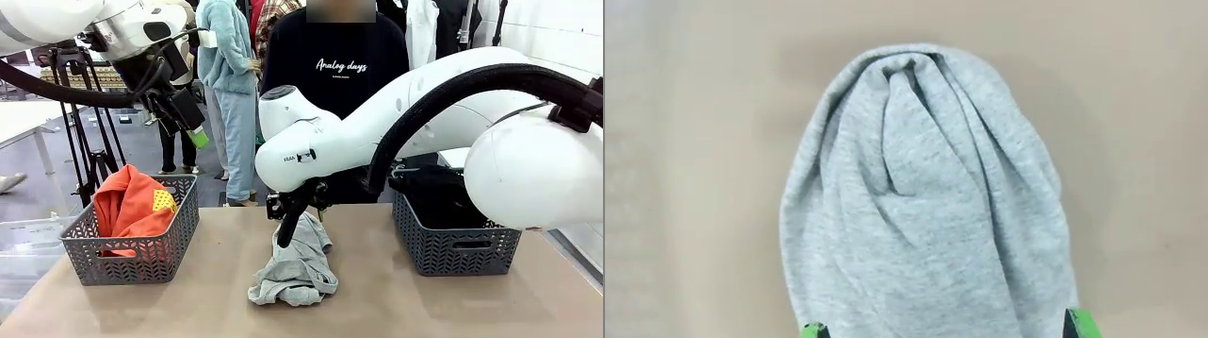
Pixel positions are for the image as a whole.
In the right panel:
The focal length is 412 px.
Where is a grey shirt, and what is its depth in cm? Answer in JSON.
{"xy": [927, 268], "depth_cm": 15.8}
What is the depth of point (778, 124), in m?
0.184
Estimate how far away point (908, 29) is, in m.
0.185
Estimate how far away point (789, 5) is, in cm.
17.2
